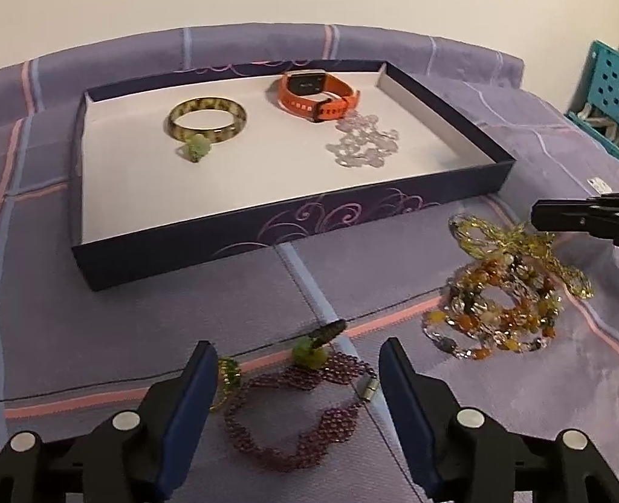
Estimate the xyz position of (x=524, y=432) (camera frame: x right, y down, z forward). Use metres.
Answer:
(0.104, 0.086, 0.141)

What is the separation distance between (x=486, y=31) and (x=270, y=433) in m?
0.641

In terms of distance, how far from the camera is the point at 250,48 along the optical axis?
0.355 meters

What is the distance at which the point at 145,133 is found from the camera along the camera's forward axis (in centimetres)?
25.0

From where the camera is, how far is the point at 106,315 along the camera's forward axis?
15.2 cm

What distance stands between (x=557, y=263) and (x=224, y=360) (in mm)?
228

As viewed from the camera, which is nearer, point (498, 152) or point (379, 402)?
point (379, 402)

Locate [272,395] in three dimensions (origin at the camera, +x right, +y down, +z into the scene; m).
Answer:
(-0.015, 0.059, 0.143)

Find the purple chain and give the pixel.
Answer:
(296,420)

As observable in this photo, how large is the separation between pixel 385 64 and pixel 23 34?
0.382 meters

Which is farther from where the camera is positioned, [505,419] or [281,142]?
[281,142]

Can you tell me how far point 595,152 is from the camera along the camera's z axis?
1.289ft

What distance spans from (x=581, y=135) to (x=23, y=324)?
0.645m

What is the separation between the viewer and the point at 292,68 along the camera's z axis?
0.316 meters

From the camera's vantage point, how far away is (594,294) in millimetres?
210

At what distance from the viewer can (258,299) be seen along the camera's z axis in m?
0.174

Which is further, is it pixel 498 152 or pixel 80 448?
pixel 498 152

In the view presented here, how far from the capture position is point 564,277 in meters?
0.215
